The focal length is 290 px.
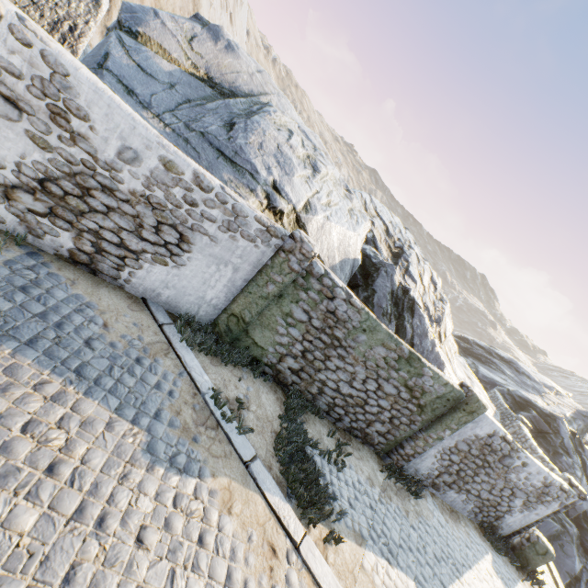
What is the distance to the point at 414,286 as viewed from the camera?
1448 cm

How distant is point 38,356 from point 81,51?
547 cm

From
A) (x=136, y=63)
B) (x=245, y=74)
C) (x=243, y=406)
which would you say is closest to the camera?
(x=243, y=406)

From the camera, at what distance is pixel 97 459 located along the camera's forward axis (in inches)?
142

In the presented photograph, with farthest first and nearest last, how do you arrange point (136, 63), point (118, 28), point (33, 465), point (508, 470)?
point (508, 470) > point (118, 28) > point (136, 63) > point (33, 465)

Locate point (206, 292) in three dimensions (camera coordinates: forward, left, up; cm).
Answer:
(651, 194, 3)

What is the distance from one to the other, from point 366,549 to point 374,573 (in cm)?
35

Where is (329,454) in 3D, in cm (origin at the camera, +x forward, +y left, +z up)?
(681, -82, -371)

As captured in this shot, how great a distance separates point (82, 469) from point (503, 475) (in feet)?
36.4

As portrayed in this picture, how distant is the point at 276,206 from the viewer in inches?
269

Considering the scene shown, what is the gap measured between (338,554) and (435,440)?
4.46 metres

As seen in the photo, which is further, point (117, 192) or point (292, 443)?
point (292, 443)

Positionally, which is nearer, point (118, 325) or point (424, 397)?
point (118, 325)

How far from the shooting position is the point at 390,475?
321 inches

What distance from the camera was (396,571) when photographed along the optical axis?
580 cm

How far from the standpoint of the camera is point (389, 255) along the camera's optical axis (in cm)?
1470

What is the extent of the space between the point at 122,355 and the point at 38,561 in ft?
8.87

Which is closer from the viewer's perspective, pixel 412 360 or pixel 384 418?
pixel 412 360

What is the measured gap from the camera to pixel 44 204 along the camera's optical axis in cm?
497

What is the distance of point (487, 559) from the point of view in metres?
8.71

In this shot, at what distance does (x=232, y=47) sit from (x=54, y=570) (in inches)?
518

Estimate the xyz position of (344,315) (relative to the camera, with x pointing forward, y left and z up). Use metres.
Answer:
(6.83, -1.18, -0.50)

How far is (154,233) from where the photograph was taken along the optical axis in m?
5.60
